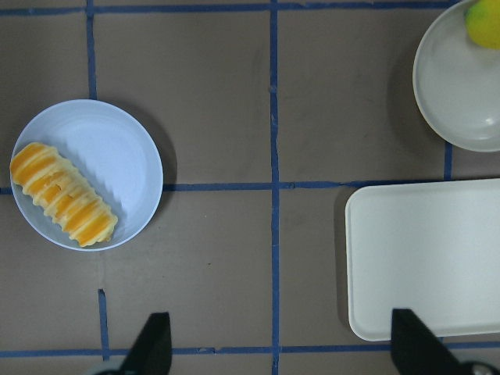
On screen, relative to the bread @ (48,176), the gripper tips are lower.
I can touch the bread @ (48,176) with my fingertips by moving 27.0 cm to the left, 4.5 cm up and 30.1 cm forward.
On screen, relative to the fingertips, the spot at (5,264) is higher.
